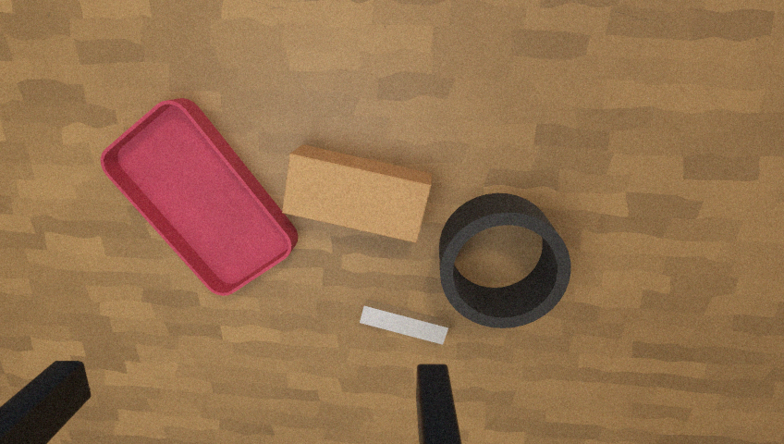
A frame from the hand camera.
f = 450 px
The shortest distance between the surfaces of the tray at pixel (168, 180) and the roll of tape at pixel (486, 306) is 121 mm.
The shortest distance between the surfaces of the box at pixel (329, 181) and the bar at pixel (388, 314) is 78 mm.
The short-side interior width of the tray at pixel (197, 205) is 86 mm.
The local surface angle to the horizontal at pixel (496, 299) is 90 degrees.
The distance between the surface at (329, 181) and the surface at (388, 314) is 135 mm.
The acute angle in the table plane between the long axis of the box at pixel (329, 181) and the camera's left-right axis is 12 degrees.
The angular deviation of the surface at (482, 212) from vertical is 1 degree.
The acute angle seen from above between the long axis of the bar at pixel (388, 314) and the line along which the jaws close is 14 degrees.
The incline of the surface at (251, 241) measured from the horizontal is 0 degrees.
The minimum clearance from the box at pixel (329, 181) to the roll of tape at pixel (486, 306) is 20 mm.
